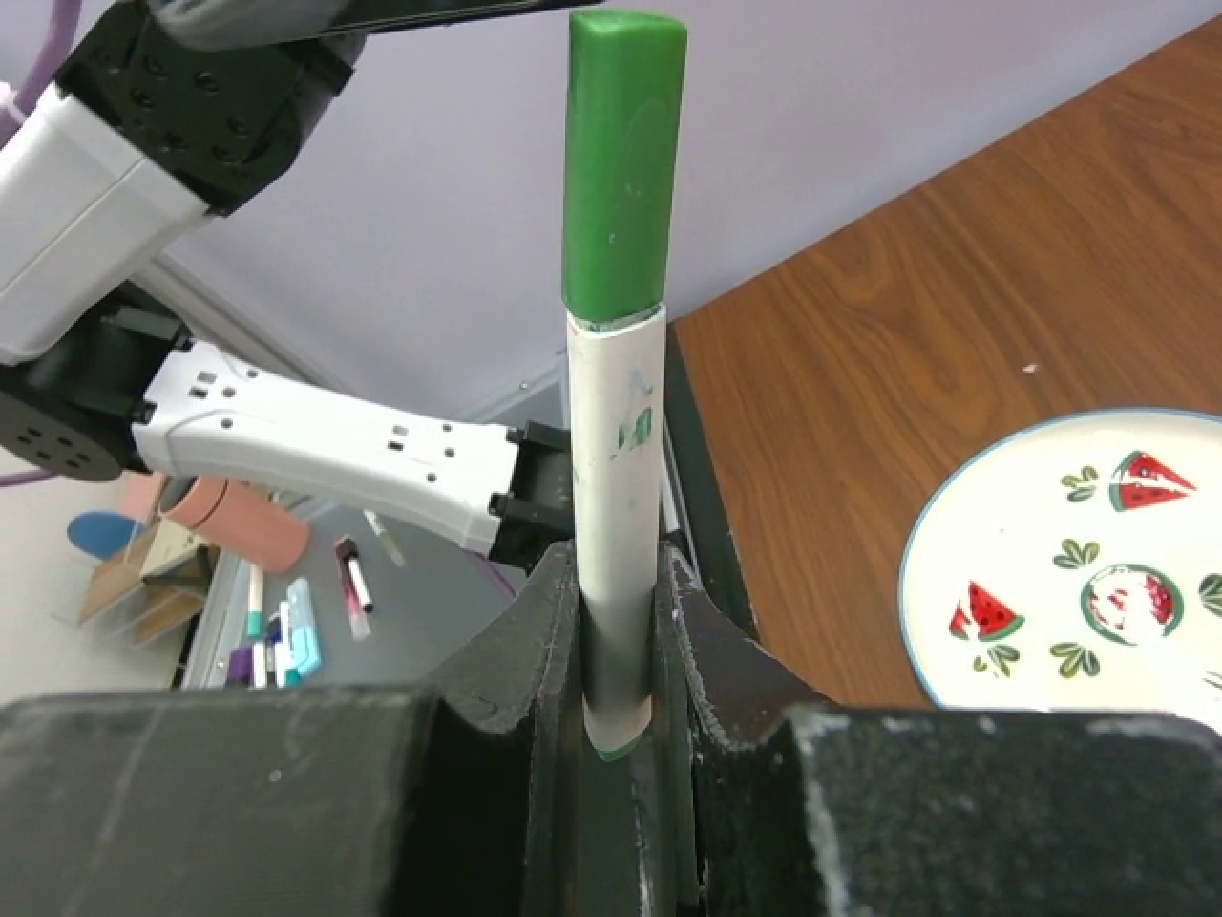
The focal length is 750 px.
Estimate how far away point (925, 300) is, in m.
0.54
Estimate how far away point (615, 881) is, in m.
0.43
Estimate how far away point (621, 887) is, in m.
0.42
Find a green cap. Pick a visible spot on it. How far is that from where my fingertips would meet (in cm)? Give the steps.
Where the fingertips would meet: pixel (619, 560), depth ≈ 14.9 cm
Green cap: pixel (625, 56), depth ≈ 7.1 cm
Ahead = object depth - fingertip depth = 7.1 - 14.9 = -7.8 cm
Right of the fingertips ≈ 0.1 cm
Down from the fingertips ≈ -5.7 cm
Total distance = sqrt(ahead^2 + right^2 + down^2) = sqrt((-7.8)^2 + 0.1^2 + (-5.7)^2) = 9.7 cm
